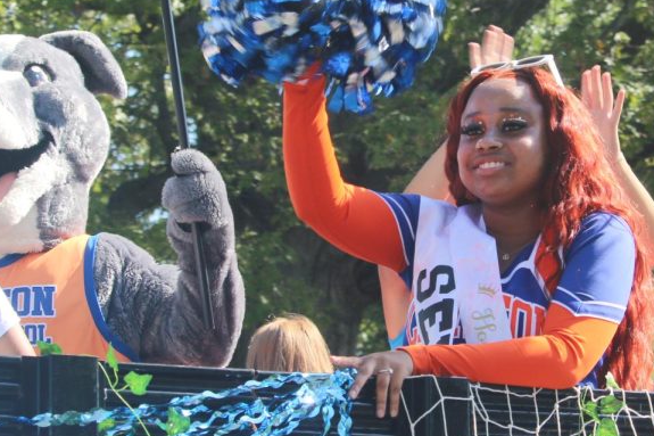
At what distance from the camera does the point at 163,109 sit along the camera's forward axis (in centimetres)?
2075

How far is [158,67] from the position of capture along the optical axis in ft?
67.8

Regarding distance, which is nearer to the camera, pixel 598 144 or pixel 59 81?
pixel 598 144

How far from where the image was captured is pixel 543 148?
706 centimetres

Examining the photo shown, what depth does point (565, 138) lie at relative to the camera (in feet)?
23.2

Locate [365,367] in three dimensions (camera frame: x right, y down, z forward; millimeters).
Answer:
(66, 256, 5927)

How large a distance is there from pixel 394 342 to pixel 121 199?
13546 millimetres

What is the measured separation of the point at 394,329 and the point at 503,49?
101cm

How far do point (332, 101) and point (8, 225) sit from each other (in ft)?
10.9

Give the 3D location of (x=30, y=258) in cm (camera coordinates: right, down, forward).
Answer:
(-85, 12, 993)

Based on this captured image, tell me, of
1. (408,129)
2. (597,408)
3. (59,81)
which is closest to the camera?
(597,408)

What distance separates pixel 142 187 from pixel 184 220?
40.8ft

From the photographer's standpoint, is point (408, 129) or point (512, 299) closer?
point (512, 299)

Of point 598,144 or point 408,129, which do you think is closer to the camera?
point 598,144

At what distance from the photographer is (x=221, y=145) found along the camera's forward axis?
2135 centimetres

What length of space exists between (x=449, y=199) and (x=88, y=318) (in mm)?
2160

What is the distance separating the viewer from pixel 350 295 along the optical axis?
21.4 metres

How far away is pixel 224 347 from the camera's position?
9531mm

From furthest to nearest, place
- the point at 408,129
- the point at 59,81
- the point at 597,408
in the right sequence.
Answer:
1. the point at 408,129
2. the point at 59,81
3. the point at 597,408

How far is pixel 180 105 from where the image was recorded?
8.31m

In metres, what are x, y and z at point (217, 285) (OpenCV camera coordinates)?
(-0.29, 0.18, 9.27)

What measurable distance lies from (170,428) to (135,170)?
16.1 meters

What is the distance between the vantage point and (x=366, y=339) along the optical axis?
76.0ft
